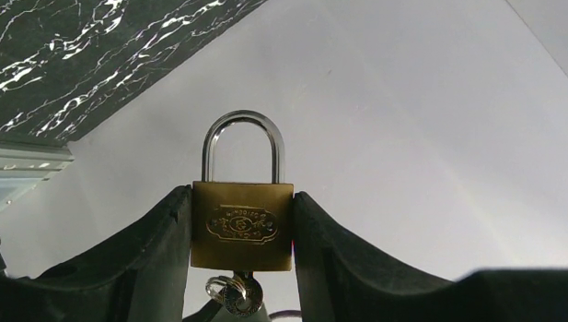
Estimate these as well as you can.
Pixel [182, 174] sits 0.66 m from the camera.
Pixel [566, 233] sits 0.65 m from the camera.
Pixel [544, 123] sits 0.66 m from the camera.
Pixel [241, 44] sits 0.67 m from the camera.
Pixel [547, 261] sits 0.65 m from the camera.
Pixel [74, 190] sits 0.66 m from the camera.
